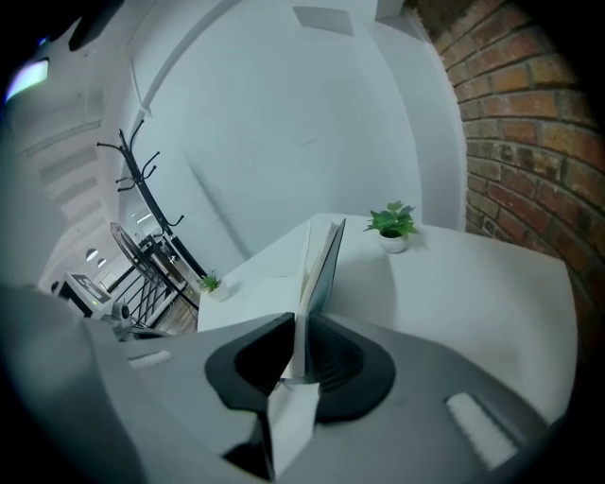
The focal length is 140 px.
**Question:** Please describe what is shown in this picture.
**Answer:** A gripper is positioned at a white table, with a thin upright item between its dark fingers, two small potted plants nearby, and a black coat rack in the background.

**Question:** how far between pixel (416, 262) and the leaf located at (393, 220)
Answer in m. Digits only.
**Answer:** 0.092

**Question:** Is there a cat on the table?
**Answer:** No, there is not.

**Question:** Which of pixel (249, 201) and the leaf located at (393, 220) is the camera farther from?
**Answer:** pixel (249, 201)

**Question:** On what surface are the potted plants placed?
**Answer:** A white table.

